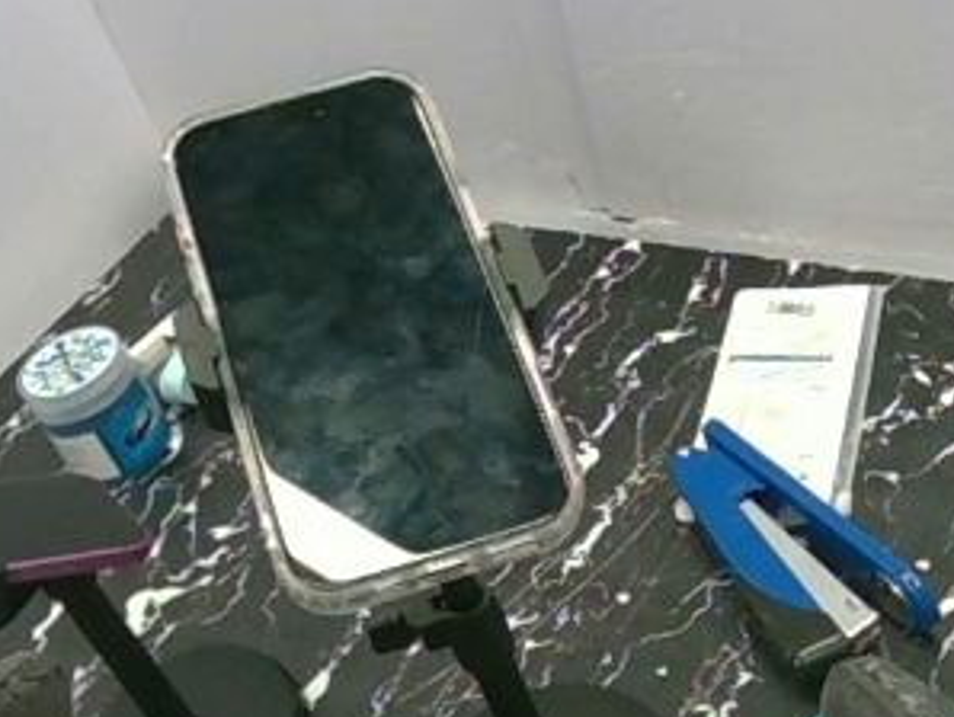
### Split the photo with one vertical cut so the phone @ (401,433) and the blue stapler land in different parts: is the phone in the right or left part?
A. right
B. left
B

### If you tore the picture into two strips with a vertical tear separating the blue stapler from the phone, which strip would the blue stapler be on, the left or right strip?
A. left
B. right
B

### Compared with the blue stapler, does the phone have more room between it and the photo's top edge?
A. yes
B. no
B

